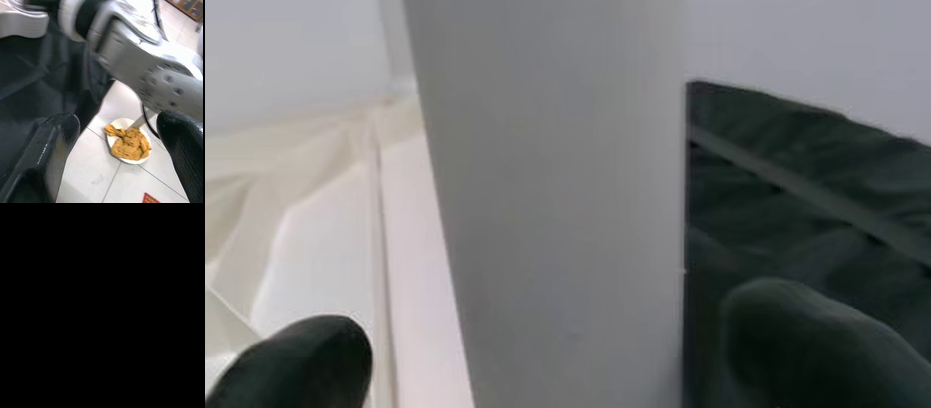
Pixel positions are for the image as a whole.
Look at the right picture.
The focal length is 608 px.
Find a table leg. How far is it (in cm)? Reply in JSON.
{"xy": [552, 226], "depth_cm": 7.1}
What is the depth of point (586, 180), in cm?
7.0
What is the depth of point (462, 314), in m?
0.084
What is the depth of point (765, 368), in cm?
8.0
